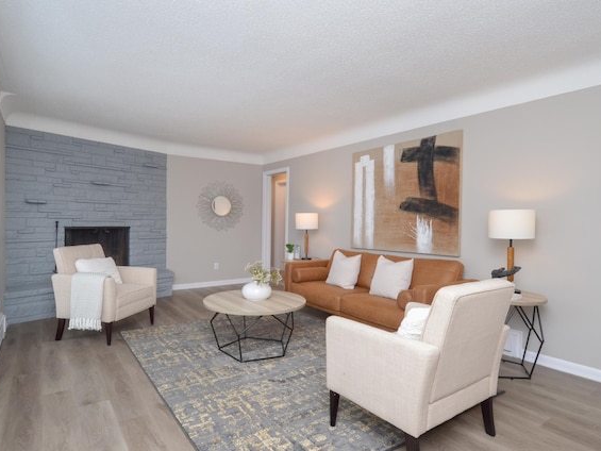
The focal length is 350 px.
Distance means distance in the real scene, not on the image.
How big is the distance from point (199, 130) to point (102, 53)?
2095 mm

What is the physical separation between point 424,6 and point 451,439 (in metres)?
2.44

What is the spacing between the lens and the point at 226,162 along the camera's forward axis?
19.8ft

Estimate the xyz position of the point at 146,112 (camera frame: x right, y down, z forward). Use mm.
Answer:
(-1770, -1300, 3932)

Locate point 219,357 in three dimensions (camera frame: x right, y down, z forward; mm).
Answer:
(-681, 1114, 2899)

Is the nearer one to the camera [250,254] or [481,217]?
[481,217]

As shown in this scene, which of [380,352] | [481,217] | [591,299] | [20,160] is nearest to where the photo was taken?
[380,352]

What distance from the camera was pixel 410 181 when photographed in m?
3.94

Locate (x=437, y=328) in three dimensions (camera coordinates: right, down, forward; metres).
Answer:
(0.61, 0.46, 1.56)

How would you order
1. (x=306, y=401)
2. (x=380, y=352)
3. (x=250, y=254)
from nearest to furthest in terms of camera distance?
(x=380, y=352), (x=306, y=401), (x=250, y=254)

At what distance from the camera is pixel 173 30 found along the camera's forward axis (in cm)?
226

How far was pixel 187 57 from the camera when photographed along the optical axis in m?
2.63

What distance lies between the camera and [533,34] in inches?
91.3

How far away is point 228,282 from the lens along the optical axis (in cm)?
610

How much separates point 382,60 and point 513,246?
78.2 inches

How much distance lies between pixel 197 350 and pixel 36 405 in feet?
3.89

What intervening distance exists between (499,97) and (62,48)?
3663mm

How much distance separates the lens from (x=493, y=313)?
175 cm

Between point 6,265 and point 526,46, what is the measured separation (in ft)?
18.1

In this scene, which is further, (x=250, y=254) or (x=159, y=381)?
(x=250, y=254)

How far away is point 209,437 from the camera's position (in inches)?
72.4

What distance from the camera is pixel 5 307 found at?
3611mm

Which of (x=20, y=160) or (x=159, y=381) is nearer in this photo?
(x=159, y=381)
